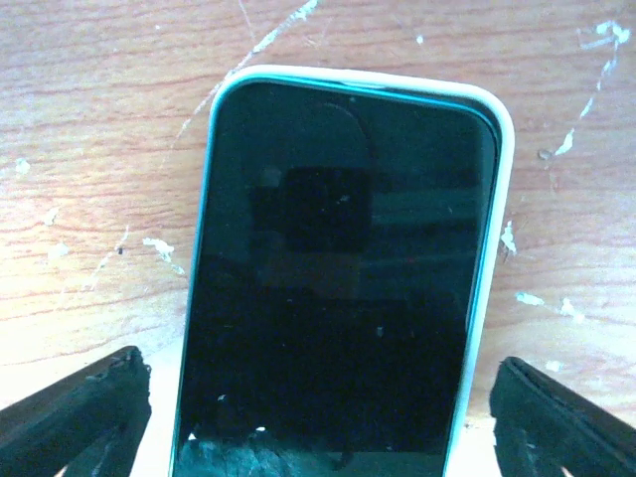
Operator: fingertips to the phone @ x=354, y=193, full move in tool frame pls
Robot: 0.7 cm right, 3.8 cm up, 2.2 cm forward
